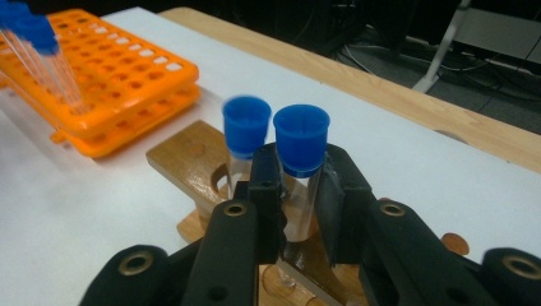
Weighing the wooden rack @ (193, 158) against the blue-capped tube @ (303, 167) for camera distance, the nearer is the blue-capped tube.
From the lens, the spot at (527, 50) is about 121.2 cm away.
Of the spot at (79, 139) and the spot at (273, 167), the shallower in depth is the spot at (273, 167).
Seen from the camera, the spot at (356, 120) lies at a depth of 28.9 cm.
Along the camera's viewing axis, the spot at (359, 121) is 28.7 cm out.
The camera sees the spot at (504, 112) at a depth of 135.5 cm.
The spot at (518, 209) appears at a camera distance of 21.5 cm.
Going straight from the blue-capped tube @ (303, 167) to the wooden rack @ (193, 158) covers 7.3 cm.
